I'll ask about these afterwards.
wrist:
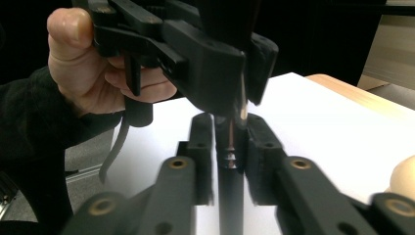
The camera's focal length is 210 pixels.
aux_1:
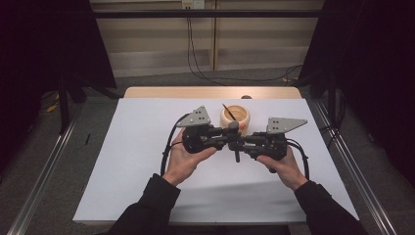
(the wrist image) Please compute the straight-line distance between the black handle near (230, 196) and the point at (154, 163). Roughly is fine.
277 mm
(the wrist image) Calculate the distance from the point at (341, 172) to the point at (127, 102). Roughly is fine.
291 mm
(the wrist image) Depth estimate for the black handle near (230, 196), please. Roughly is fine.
97 mm
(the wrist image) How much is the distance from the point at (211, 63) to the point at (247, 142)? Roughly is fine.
37 mm
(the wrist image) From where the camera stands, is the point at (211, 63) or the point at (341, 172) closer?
the point at (211, 63)
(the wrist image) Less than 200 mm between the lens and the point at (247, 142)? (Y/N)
Y
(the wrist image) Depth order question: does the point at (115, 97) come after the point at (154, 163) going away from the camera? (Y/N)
N
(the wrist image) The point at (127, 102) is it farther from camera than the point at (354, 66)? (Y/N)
N
